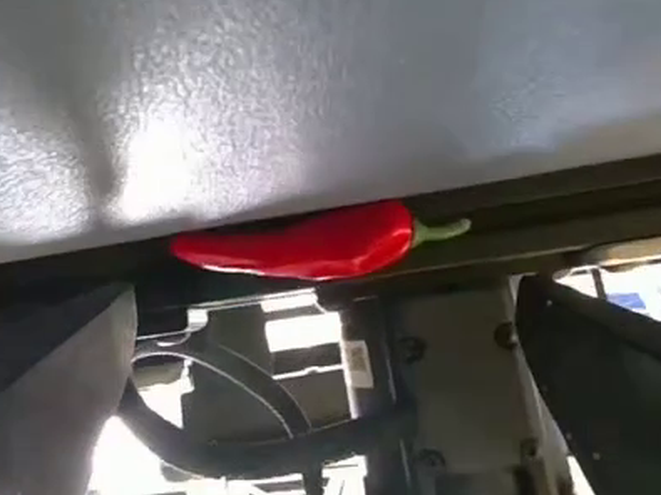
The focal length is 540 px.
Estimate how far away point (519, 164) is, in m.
0.105
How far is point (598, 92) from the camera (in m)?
0.069
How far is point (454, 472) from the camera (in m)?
0.122
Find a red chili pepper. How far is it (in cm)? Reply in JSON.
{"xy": [305, 243], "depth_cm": 11.9}
